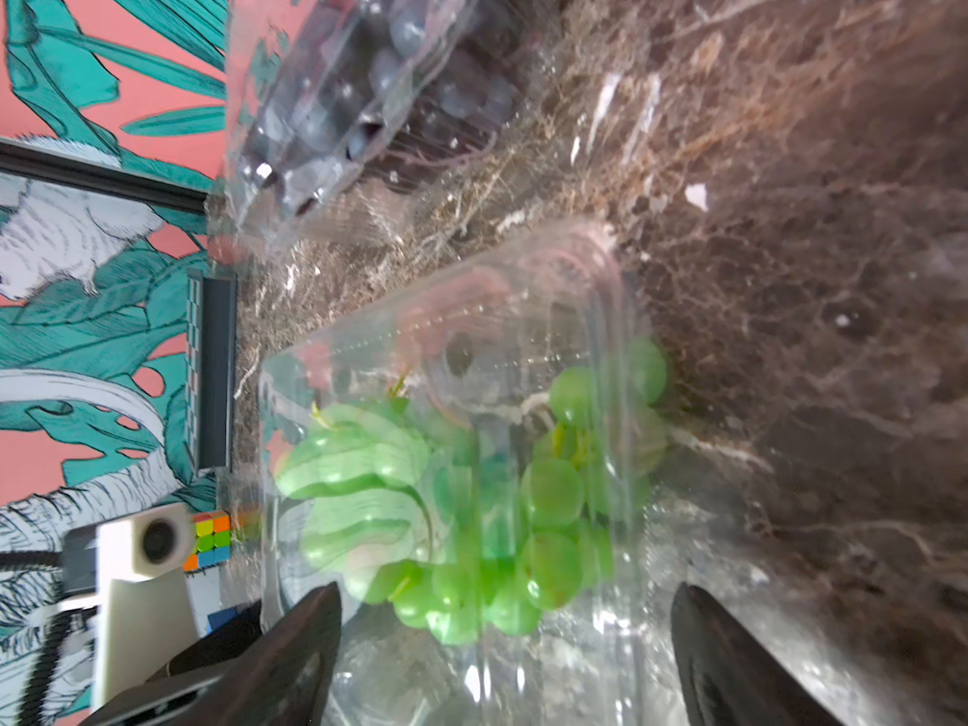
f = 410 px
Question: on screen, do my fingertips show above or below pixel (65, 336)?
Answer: below

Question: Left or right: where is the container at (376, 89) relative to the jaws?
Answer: left

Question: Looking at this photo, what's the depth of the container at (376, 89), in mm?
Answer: 118

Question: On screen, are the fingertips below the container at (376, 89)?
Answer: yes

